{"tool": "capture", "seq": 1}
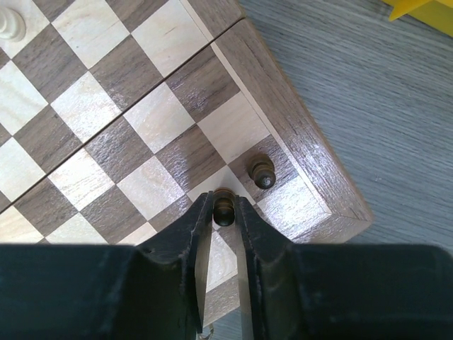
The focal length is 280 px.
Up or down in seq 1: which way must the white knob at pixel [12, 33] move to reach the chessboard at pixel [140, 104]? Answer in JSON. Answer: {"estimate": "down"}
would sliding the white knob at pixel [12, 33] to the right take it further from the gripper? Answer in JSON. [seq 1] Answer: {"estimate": false}
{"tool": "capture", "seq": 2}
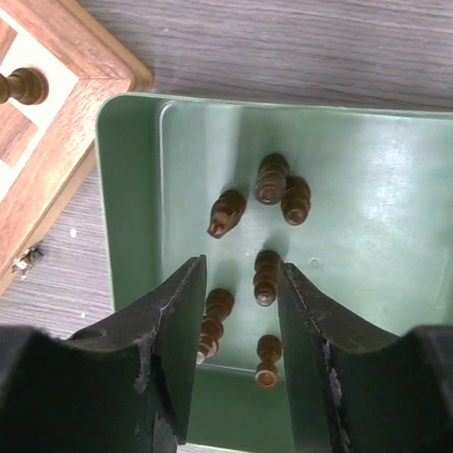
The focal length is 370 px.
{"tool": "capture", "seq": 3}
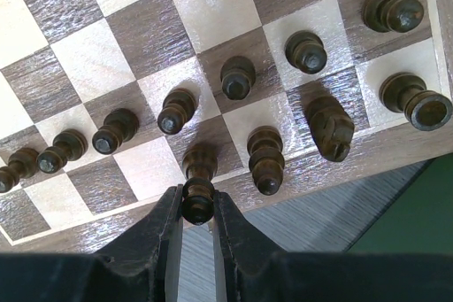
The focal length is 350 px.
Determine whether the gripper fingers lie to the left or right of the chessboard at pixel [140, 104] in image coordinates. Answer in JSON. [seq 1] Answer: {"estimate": "right"}
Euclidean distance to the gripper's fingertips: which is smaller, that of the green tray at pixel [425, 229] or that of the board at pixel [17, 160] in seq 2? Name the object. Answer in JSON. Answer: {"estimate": "green tray"}
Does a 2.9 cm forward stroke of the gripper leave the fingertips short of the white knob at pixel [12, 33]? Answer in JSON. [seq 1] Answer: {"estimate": true}
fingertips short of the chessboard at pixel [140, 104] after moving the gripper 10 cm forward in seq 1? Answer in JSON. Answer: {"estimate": false}
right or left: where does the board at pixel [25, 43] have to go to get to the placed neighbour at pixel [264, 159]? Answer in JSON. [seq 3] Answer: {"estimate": "right"}
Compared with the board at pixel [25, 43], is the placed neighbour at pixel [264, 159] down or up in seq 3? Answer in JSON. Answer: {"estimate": "down"}
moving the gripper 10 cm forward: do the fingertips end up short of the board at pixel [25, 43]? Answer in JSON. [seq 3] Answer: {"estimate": false}
